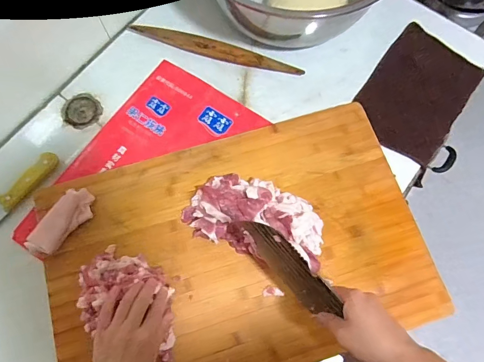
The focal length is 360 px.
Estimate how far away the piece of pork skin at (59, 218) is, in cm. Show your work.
Edges: (90, 192), (32, 254)
Actual size ≈ 12.8 cm
Apparent size = √((90 - 32)² + (254 - 192)²) = 85 px
Distance = focal length × actual size / apparent size = 360 × 12.8 / 85 = 54.2 cm
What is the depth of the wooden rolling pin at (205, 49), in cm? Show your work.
Edges: (128, 26), (305, 74)
Actual size ≈ 34.0 cm
Apparent size = √((305 - 128)² + (74 - 26)²) = 183 px
Distance = focal length × actual size / apparent size = 360 × 34.0 / 183 = 66.9 cm
